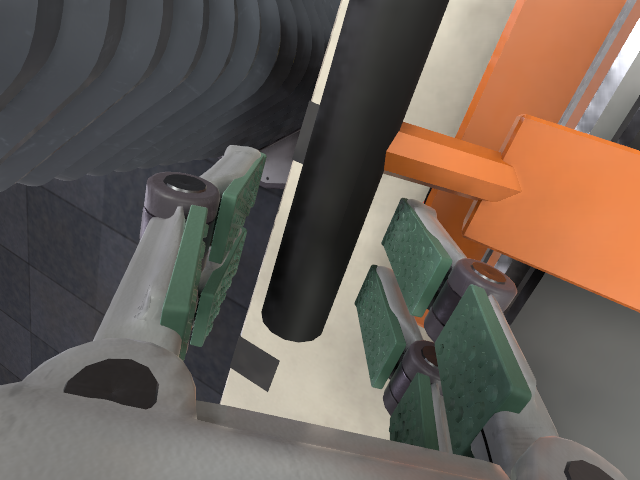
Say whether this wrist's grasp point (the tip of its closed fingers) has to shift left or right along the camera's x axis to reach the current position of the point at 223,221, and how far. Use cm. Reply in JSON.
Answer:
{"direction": "left", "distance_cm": 2.2}

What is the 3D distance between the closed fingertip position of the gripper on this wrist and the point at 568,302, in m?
0.091

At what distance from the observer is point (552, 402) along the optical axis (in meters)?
0.144

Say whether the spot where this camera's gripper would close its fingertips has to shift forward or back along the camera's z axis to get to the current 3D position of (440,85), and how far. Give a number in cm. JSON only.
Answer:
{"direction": "forward", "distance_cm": 11.8}

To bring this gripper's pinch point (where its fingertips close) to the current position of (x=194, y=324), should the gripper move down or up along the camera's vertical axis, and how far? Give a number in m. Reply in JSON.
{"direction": "down", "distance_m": 0.019}

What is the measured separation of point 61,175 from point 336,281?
1.728 ft

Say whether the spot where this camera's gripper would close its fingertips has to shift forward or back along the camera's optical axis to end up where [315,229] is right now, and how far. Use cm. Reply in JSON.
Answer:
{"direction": "back", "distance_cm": 2.0}

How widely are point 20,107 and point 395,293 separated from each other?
32.5cm

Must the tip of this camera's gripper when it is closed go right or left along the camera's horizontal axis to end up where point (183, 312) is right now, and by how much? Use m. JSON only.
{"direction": "left", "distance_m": 0.017}

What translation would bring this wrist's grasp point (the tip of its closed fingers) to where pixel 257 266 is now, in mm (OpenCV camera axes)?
(-230, 93, 1247)

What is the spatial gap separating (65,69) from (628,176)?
32.5cm

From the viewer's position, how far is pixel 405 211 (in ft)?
0.426

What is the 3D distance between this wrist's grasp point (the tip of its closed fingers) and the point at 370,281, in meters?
0.030

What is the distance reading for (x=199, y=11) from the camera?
0.316 m

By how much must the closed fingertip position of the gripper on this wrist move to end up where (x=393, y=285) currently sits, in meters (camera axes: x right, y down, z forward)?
(0.029, 0.011, 0.009)

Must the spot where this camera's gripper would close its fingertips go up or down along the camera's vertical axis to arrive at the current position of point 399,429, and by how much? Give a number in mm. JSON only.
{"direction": "down", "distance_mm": 43}

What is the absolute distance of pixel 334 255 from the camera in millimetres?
113

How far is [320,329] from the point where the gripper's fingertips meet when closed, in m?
0.026

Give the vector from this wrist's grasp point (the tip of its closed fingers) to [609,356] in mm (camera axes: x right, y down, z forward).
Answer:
(104, 36, 2)

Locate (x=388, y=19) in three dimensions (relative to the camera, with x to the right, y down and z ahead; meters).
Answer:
(0.016, -0.051, 0.085)
